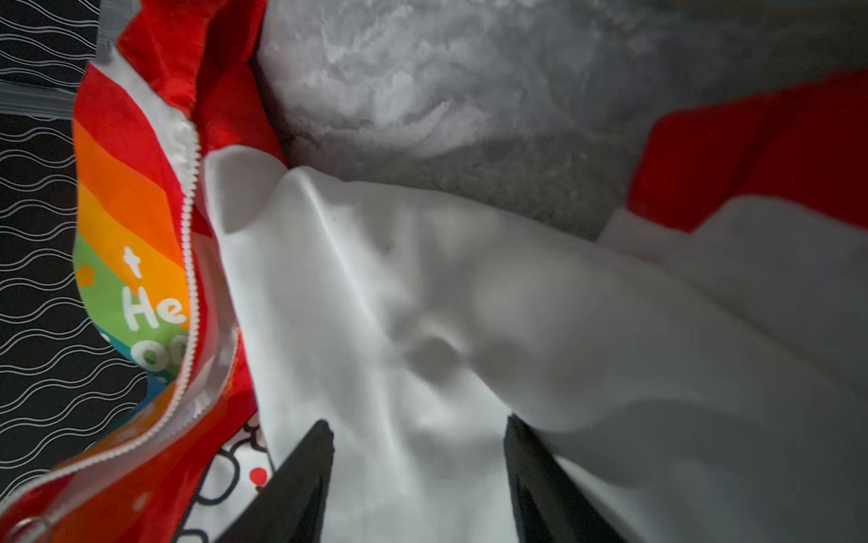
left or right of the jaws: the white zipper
left
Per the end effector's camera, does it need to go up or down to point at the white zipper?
up
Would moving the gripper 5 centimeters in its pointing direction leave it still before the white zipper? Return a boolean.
true
